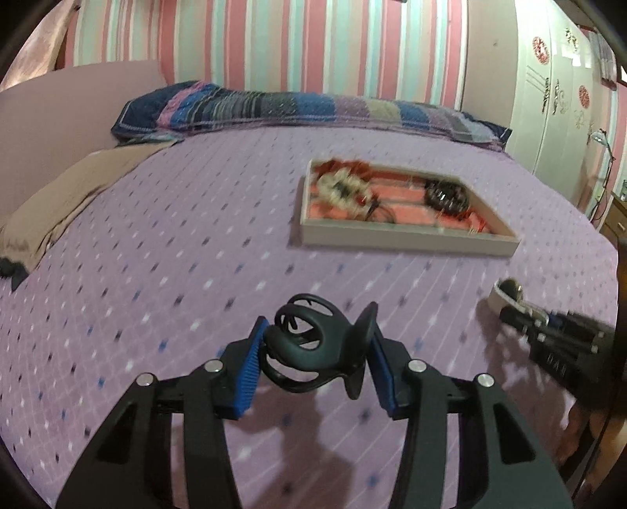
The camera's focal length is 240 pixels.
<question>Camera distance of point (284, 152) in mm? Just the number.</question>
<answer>591</answer>
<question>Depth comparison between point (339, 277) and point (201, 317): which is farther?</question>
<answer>point (339, 277)</answer>
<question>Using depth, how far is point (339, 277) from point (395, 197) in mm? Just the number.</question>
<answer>233</answer>
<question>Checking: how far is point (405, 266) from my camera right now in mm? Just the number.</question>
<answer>261</answer>
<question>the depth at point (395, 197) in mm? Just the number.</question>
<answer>401</answer>
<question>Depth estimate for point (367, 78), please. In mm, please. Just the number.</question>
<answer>1299</answer>
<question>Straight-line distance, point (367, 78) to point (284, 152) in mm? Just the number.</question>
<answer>1270</answer>
